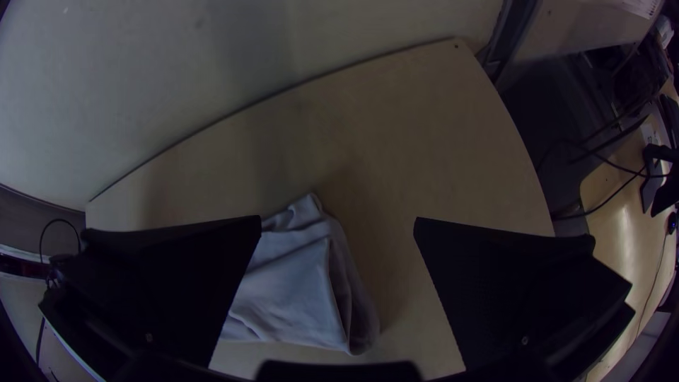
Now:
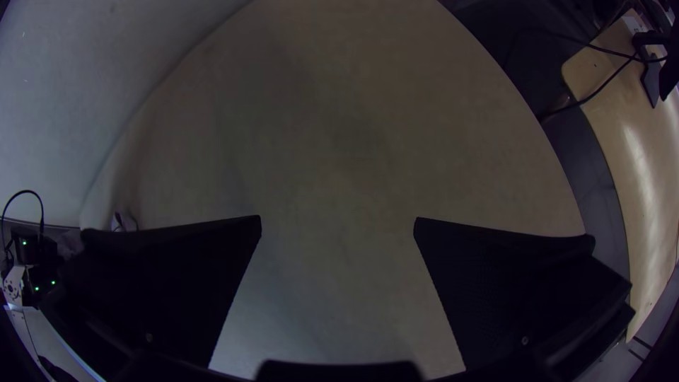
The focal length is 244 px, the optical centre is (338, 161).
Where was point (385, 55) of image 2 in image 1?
[477, 181]
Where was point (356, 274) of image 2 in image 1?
[422, 337]
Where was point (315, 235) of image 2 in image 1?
[399, 310]
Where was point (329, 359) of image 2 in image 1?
out of view
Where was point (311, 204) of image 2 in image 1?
[401, 289]
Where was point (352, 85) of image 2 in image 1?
[449, 203]
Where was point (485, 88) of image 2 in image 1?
[533, 220]
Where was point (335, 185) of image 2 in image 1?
[422, 278]
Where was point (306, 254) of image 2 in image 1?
[388, 322]
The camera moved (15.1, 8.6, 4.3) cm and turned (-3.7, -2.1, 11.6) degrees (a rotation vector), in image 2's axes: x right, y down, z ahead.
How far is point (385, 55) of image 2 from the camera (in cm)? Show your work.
In image 1: (477, 181)
Lens distortion: too large to triangulate
Depth by eye ≈ 24.8 cm
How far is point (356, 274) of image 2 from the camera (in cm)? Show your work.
In image 1: (422, 337)
Lens distortion: too large to triangulate
Depth by eye ≈ 22.0 cm
